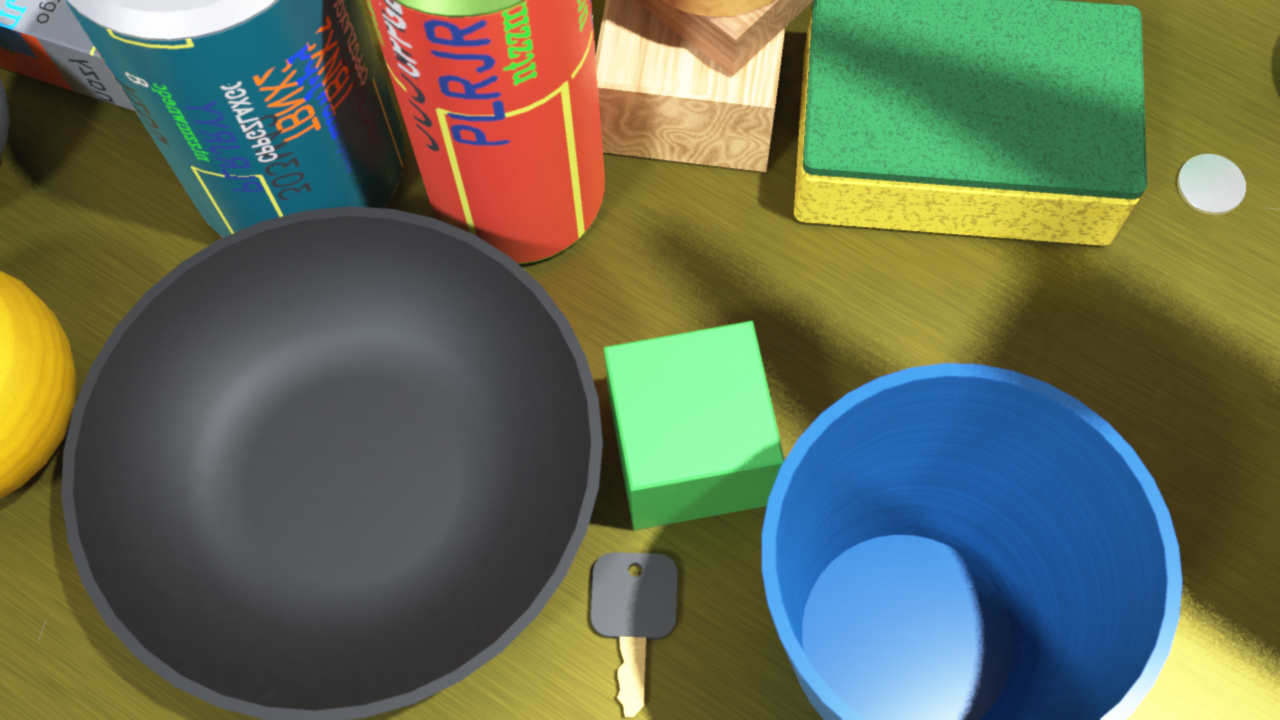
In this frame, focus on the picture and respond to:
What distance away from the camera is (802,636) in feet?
1.292

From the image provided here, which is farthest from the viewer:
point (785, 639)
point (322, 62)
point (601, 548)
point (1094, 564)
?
point (601, 548)

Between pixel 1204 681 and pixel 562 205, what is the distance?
0.708ft

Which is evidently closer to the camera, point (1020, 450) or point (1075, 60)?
point (1020, 450)

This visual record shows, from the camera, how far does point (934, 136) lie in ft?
1.354

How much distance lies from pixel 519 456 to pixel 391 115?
0.350 ft

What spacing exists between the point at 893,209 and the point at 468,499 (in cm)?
14.8

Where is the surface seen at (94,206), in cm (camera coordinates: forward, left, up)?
(44.9, 16.6, 4.7)

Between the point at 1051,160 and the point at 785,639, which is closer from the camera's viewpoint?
the point at 785,639

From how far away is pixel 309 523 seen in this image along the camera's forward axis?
407 mm

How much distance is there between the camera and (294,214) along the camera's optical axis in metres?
0.411

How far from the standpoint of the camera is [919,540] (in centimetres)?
40.3

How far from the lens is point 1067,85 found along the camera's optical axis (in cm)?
41.8

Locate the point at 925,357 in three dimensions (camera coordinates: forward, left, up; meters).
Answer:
(0.427, -0.083, 0.001)

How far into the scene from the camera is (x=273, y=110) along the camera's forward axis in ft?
1.203

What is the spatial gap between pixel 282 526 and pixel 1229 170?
29.8 centimetres

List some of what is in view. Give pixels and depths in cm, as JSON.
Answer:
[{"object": "sponge", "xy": [973, 117], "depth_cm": 41.5}, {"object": "coin", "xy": [1211, 184], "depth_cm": 44.4}]

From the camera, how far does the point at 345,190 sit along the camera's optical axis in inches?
16.38
